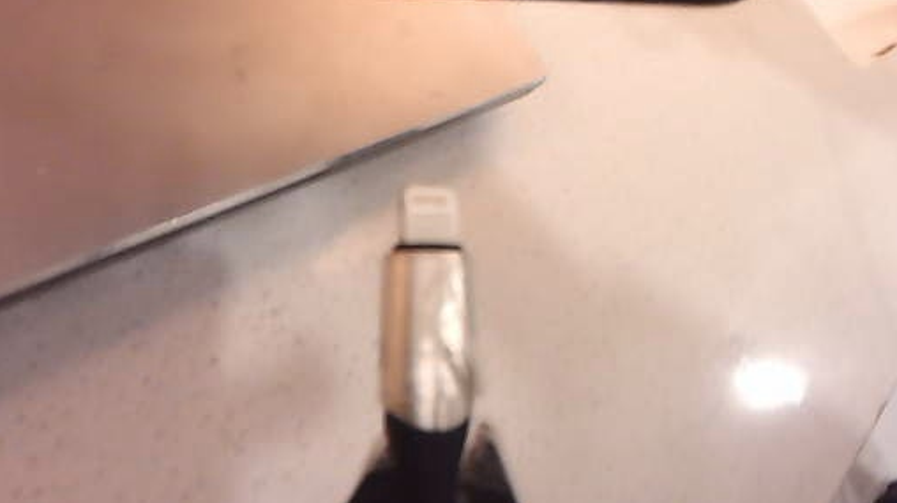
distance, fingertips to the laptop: 159 millimeters
